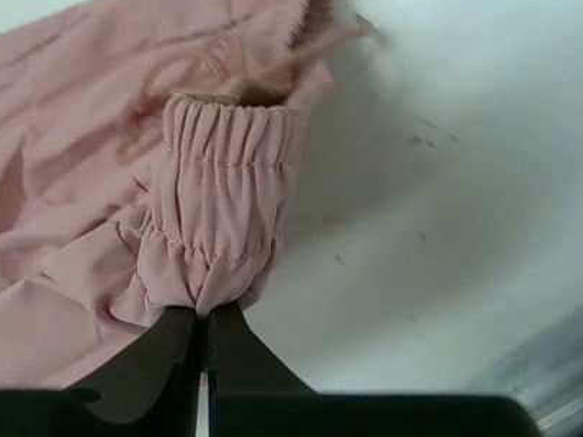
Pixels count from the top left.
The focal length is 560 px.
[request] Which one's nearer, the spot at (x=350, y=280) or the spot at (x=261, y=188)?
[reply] the spot at (x=261, y=188)
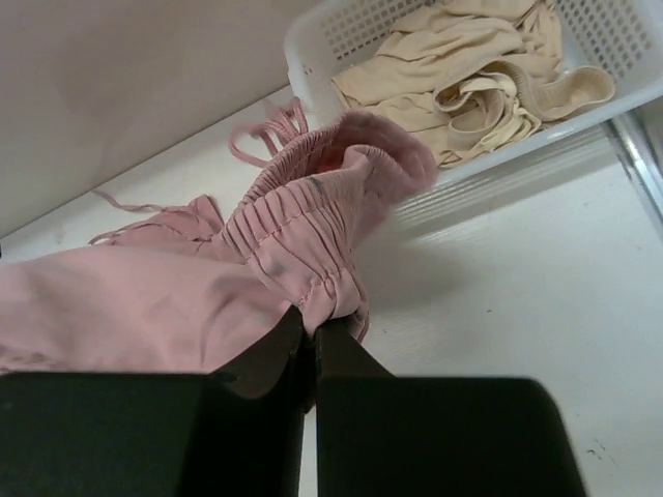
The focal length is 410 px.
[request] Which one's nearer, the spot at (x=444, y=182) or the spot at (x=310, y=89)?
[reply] the spot at (x=444, y=182)
